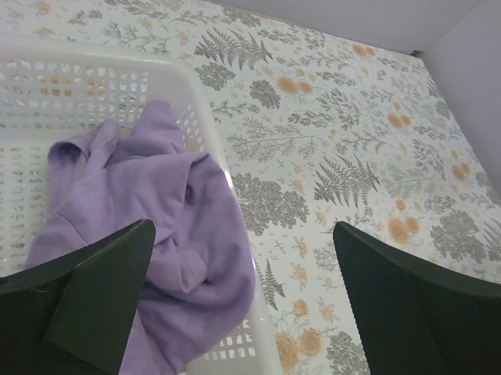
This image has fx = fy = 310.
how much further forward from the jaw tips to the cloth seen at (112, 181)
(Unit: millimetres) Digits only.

90

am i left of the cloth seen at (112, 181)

Nope.

